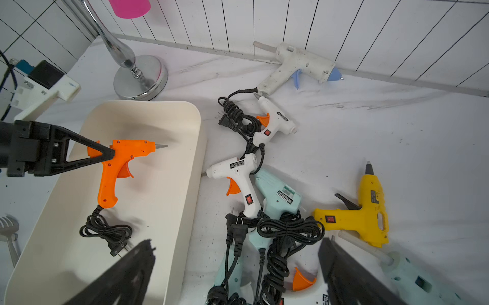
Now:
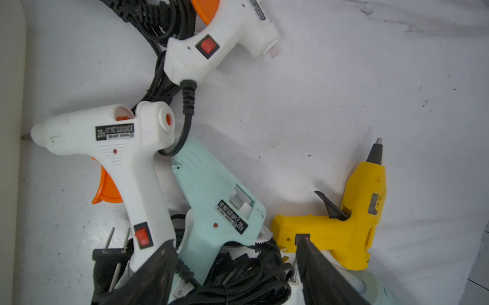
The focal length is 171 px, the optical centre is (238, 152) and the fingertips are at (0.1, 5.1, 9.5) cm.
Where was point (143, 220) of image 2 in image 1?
[249, 193]
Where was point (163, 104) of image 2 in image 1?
[253, 153]
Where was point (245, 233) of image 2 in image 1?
[292, 204]
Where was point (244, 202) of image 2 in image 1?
[290, 193]
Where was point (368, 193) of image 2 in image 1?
[368, 190]
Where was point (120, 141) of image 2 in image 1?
[239, 167]
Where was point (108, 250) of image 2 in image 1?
[232, 214]
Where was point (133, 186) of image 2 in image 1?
[245, 182]
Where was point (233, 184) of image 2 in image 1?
[283, 185]
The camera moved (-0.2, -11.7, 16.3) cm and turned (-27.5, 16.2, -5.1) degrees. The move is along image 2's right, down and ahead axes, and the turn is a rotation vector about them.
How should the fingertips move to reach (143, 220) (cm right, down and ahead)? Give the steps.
In image 1: (249, 193)
Lens distortion: small
With the camera's turn undone = (249, 193) rotated by (27.5, -16.2, 5.1) degrees = (199, 107)
Disparity in y = 107 - 220 = -113 px
Pixels from centre = 107 - 152 = -45 px
Depth = (focal length * move down - pixels from centre * move ahead) / disparity = (171 * (-11.7) - (-45) * 16.3) / (-113) = (-2000.7 - (-733.5)) / (-113) = -1267.2 / (-113) = 11.2 cm
Right of the camera ~ -6.2 cm
Down from the camera ~ 4.2 cm
From the fingertips = (right, down, depth) - fingertips = (-6.2, 4.2, 11.2) - (0.1, 5.1, 9.5) = (-6.3, -0.9, 1.7) cm
Between the fingers? no
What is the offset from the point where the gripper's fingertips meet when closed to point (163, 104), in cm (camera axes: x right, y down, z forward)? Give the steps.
In image 1: (253, 153)
Lens distortion: small
With the camera's turn undone = (253, 153) rotated by (27.5, -16.2, 5.1) degrees = (206, 62)
Disparity in x = 206 - 163 = 43 px
Pixels from centre = 206 - 238 = -32 px
Depth = (focal length * move right - pixels from centre * move ahead) / disparity = (171 * (-0.2) - (-32) * 16.3) / 43 = (-34.2 - (-521.6)) / 43 = 487.4 / 43 = 11.3 cm
Right of the camera ~ -4.9 cm
Down from the camera ~ -2.9 cm
From the fingertips = (right, down, depth) - fingertips = (-4.9, -2.9, 11.3) - (0.1, 5.1, 9.5) = (-5.0, -8.0, 1.8) cm
Between the fingers? no
